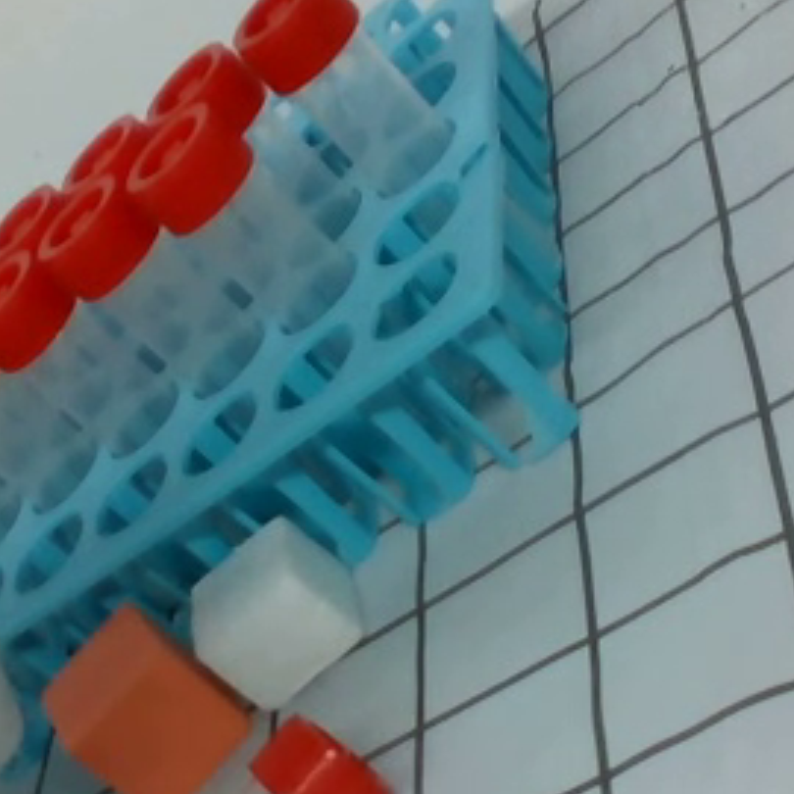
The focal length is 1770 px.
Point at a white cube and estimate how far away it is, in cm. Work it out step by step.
Location: (274, 624)
Endpoints: (213, 669), (337, 561)
Span in pixels = √((337 - 213)² + (669 - 561)²) = 164 px
Actual span ≈ 4.3 cm
Distance from the camera = focal length × actual span / span in pixels = 1770 × 4.3 / 164 = 46.4 cm
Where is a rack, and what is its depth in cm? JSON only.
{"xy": [395, 330], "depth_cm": 43.8}
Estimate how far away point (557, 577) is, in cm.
40.5
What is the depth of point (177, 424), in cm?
47.8
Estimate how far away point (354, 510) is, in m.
0.466
